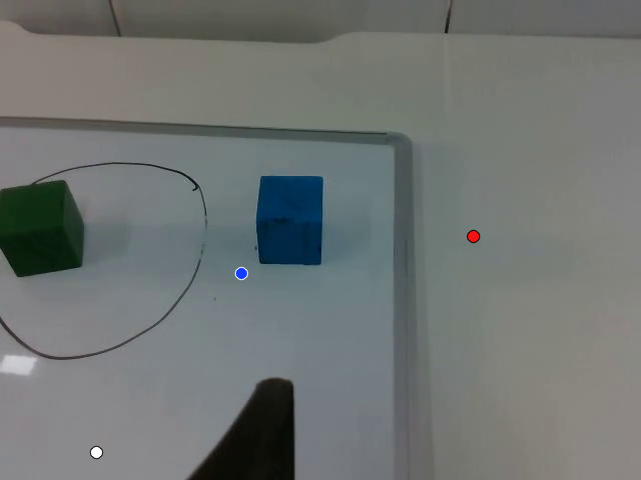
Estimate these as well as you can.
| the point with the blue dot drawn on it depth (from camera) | 0.470 m |
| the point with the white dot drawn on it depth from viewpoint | 0.377 m |
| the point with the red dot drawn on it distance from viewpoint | 0.497 m |
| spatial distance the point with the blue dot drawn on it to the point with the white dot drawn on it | 0.161 m |
